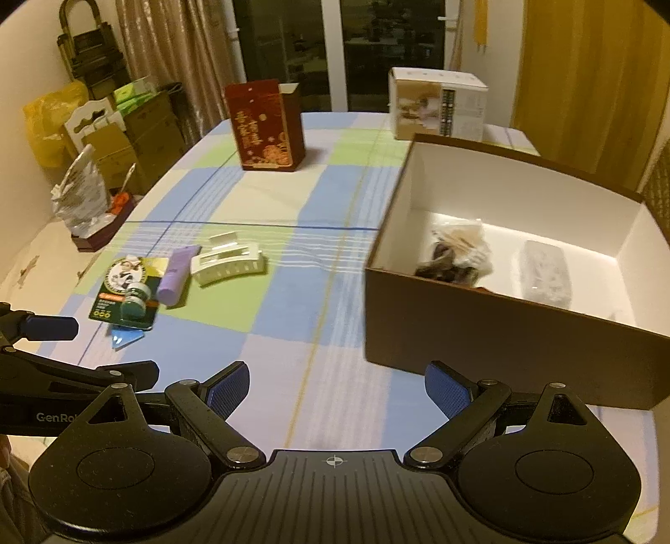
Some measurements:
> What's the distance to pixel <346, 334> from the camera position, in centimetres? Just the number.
31.0
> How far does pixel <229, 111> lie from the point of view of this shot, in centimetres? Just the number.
45.5
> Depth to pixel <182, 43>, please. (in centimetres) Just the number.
111.3
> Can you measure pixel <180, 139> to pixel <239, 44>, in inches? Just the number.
29.1
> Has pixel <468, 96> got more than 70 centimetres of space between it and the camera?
no
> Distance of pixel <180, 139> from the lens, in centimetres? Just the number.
134.9
